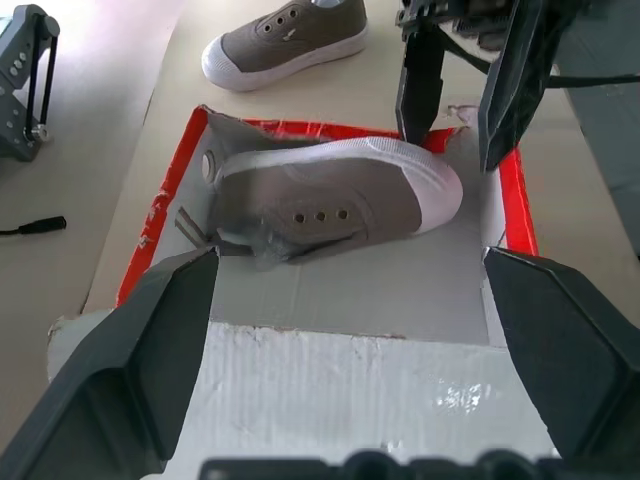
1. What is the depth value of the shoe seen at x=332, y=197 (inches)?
around 9.6 in
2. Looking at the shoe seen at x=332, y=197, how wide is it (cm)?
around 7.4 cm
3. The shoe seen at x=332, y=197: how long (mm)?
around 161 mm
